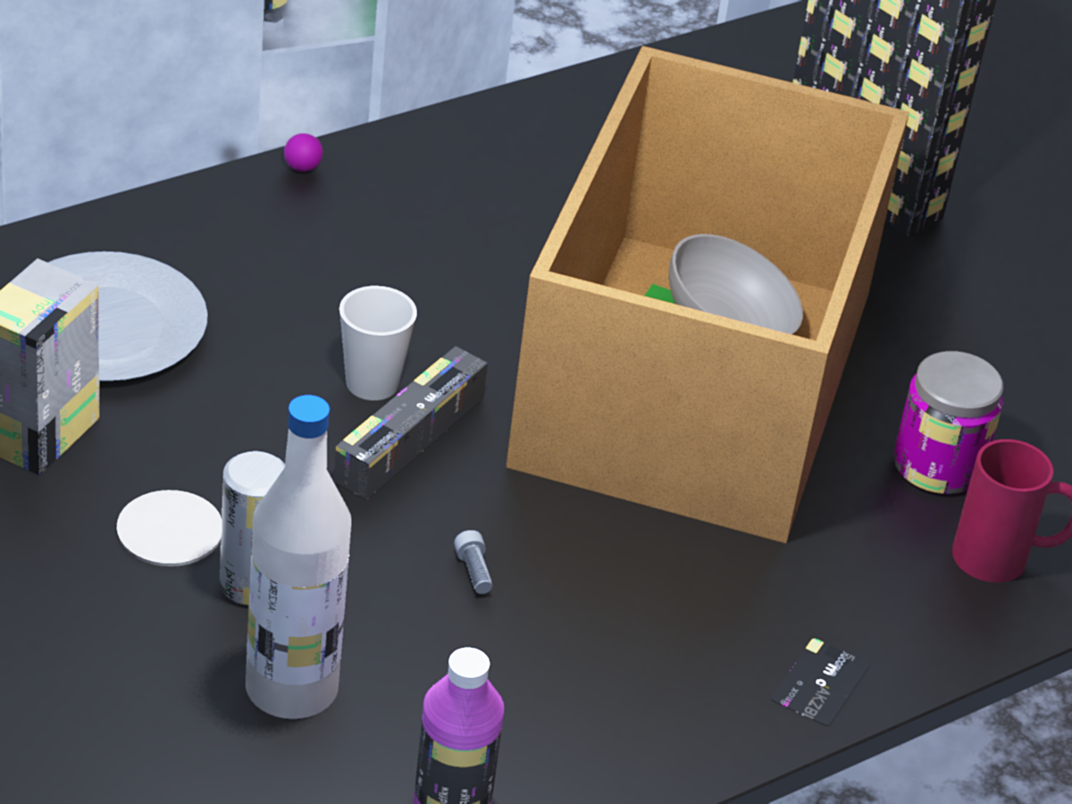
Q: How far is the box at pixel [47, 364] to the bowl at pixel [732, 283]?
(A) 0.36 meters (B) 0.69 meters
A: B
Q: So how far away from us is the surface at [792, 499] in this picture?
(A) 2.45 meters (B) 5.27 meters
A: A
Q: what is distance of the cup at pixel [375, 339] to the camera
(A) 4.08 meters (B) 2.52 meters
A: B
